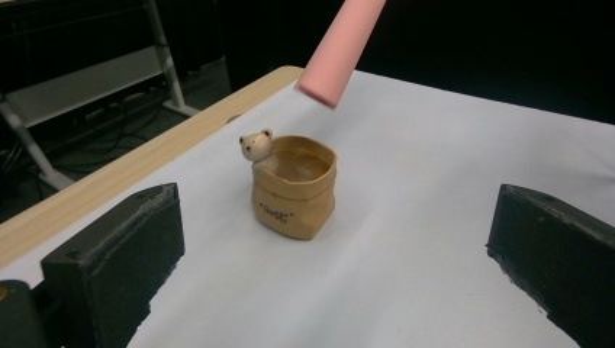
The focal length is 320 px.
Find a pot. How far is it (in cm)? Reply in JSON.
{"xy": [293, 186], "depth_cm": 26.6}
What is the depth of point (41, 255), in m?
0.301
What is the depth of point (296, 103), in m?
0.539
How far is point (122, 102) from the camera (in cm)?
200.8
